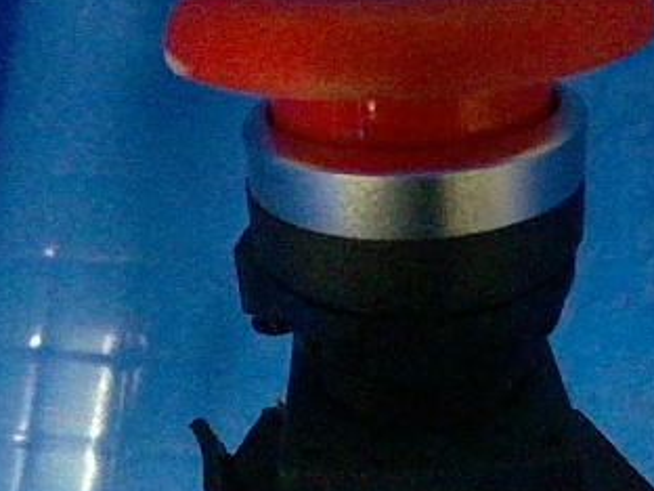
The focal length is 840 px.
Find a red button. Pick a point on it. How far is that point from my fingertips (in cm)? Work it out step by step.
Where the fingertips would meet: pixel (426, 439), depth ≈ 10.0 cm
Red button: pixel (405, 43), depth ≈ 6.1 cm
Forward = object depth − fingertip depth = 6.1 − 10.0 = -3.9 cm
Right of the fingertips ≈ -0.5 cm
Down from the fingertips ≈ -3.8 cm
Straight-line distance = √(forward² + right² + down²) = √((-3.9)² + (-0.5)² + (-3.8)²) = 5.5 cm
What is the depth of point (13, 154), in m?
0.235
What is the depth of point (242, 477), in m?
0.082
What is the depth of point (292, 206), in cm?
7.1
